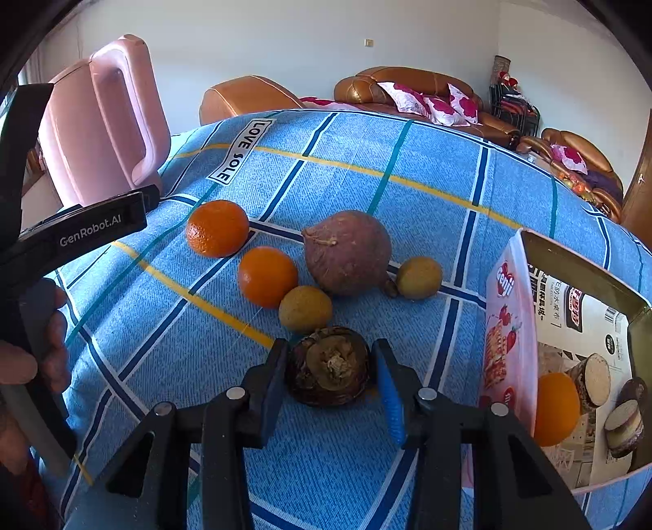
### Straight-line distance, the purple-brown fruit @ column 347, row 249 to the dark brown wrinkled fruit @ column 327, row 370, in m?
0.055 m

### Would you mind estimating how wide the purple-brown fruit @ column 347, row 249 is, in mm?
44 mm

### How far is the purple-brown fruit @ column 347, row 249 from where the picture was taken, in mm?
116 mm

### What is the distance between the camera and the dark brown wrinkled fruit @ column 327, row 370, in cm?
10.0 cm

